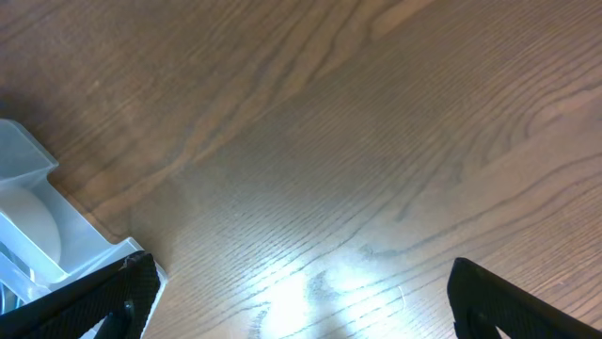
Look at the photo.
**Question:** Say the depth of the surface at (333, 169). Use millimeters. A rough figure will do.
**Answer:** around 325 millimetres

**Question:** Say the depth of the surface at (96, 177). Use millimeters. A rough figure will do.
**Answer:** around 318 millimetres

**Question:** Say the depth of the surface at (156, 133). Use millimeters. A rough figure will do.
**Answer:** around 312 millimetres

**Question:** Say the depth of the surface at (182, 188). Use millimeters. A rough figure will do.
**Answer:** around 323 millimetres

